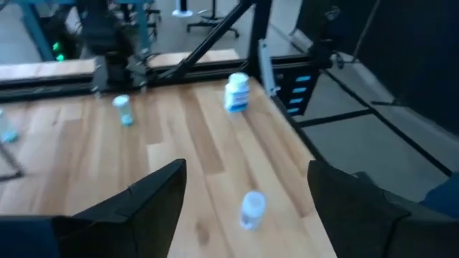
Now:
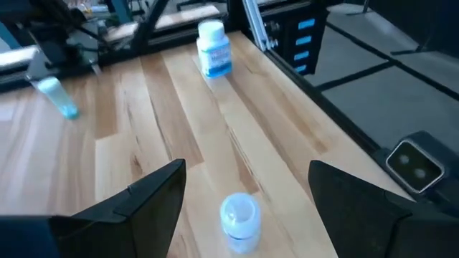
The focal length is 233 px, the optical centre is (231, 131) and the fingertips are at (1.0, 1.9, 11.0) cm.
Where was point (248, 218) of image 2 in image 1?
[260, 206]
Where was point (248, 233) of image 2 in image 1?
[258, 214]
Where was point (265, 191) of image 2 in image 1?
[265, 196]
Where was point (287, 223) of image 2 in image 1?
[277, 218]
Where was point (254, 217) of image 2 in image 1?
[262, 206]
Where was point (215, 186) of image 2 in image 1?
[234, 189]
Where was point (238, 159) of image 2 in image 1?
[249, 174]
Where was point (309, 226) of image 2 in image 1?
[291, 221]
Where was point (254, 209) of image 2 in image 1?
[263, 202]
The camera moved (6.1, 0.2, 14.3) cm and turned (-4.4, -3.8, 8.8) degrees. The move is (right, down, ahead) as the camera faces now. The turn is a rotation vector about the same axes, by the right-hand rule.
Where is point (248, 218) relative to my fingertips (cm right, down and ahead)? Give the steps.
Match in image 1: (260, 206)
Lens distortion: small
With the camera's turn undone = (260, 206) rotated by (4.4, 3.8, -8.8) degrees = (285, 181)
Disparity in x = 285 − 248 = 37 px
Pixels from centre = 285 − 231 = 54 px
Depth = (focal length × move right − pixels from centre × move ahead) ÷ disparity = (233 × 6.1 − 54 × 14.3) ÷ 37 = (1421.3 − 772.2) ÷ 37 = 649.1 ÷ 37 = 17.5 cm
Right of the camera = (x − centre x) × depth ÷ focal length = (248 − 231) × 17.5 ÷ 233 = 1.3 cm
Down from the camera = (y − centre y) × depth ÷ focal length = (218 − 131) × 17.5 ÷ 233 = 6.5 cm
From the fingertips = (right, down, depth) − fingertips = (1.3, 6.5, 17.5) − (1.0, 1.9, 11.0) = (0.3, 4.6, 6.5) cm
Between the fingers? no
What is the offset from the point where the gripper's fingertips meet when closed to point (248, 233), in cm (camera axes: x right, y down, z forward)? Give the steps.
Match in image 1: (258, 214)
Lens distortion: small
With the camera's turn undone = (258, 214) rotated by (4.4, 3.8, -8.8) degrees = (284, 189)
Disparity in y = 189 − 233 = -44 px
Pixels from centre = 189 − 131 = 58 px
Depth = (focal length × move down − pixels from centre × move ahead) ÷ disparity = (233 × 0.2 − 58 × 14.3) ÷ (-44) = (46.6 − 829.4) ÷ (-44) = -782.8 ÷ (-44) = 17.8 cm
Right of the camera = (x − centre x) × depth ÷ focal length = (248 − 231) × 17.8 ÷ 233 = 1.3 cm
Down from the camera = (y − centre y) × depth ÷ focal length = (233 − 131) × 17.8 ÷ 233 = 7.8 cm
From the fingertips = (right, down, depth) − fingertips = (1.3, 7.8, 17.8) − (1.0, 1.9, 11.0) = (0.3, 5.9, 6.8) cm
Between the fingers? no
